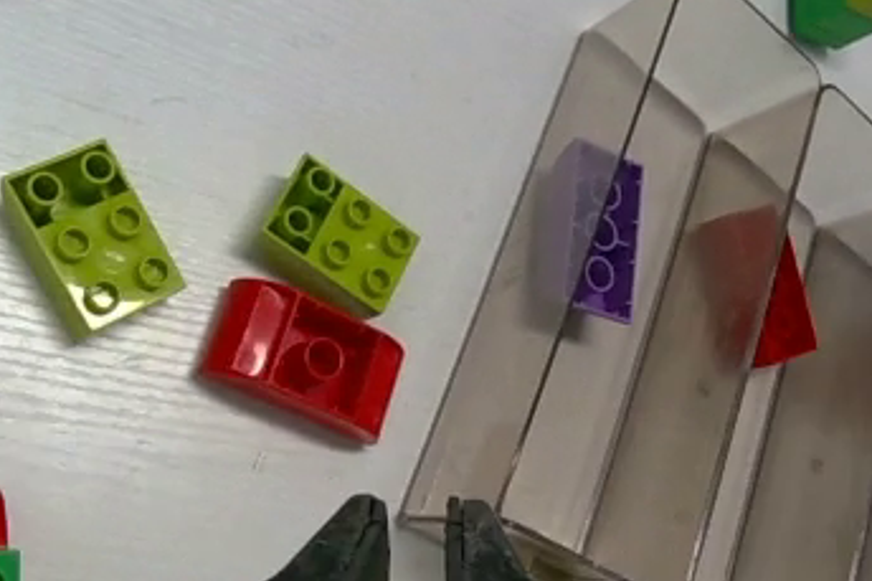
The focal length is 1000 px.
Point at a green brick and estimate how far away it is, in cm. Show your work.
Location: (84, 232)
Edges: (48, 163), (128, 313)
Span in pixels = sqrt((128 - 48)^2 + (313 - 163)^2) = 170 px
Actual span: about 4.7 cm
Distance from the camera = focal length * actual span / span in pixels = 1000 * 4.7 / 170 = 27.6 cm
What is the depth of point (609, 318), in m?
0.37
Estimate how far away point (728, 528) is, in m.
0.42
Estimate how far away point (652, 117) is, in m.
0.42
